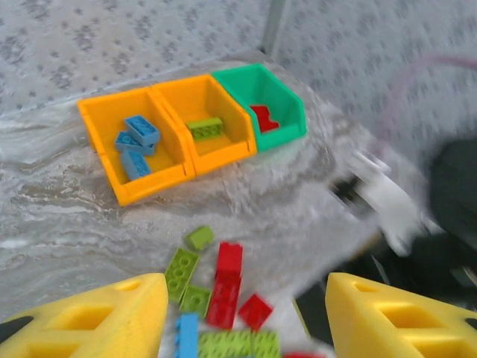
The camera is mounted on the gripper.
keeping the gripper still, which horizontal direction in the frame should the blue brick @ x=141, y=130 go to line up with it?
right
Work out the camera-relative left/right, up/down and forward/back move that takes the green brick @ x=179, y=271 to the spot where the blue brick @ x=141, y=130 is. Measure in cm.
left by 8.5 cm, up by 19.9 cm, forward by 10.6 cm
